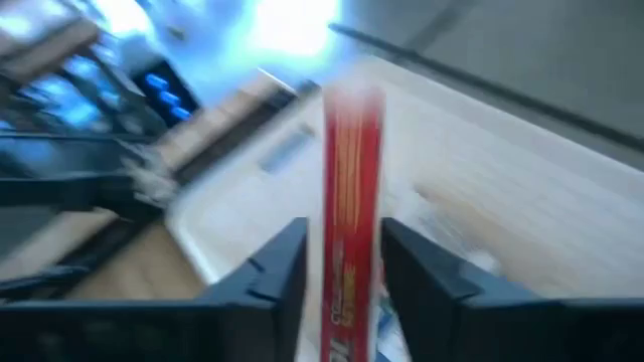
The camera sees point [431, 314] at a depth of 2.8 in.
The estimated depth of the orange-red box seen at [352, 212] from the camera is 3.6 in.
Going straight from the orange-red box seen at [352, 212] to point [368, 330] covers 1.4 in.
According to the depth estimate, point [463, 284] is 2.5 in from the camera.
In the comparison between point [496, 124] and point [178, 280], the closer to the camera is point [496, 124].
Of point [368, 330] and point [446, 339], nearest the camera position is point [446, 339].
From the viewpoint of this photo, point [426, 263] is 2.9 in away.
